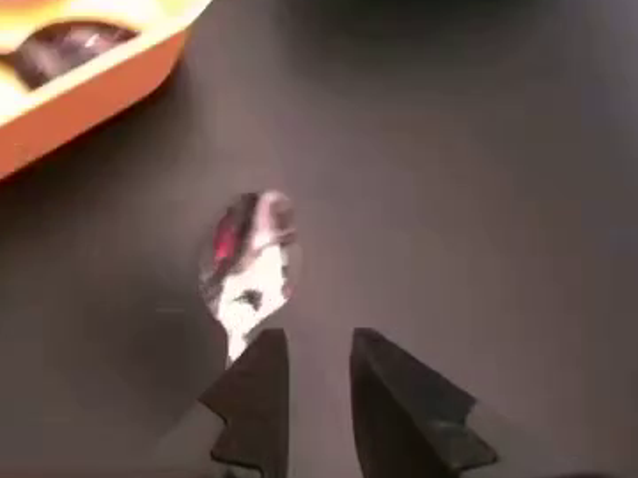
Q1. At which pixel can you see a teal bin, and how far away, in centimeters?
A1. not in the image

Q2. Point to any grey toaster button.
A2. grey toaster button not found

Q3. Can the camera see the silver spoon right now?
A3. yep

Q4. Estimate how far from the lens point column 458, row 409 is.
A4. 7.2 cm

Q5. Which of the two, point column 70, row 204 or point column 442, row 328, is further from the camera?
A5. point column 442, row 328

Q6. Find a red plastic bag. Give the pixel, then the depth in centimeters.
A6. not found

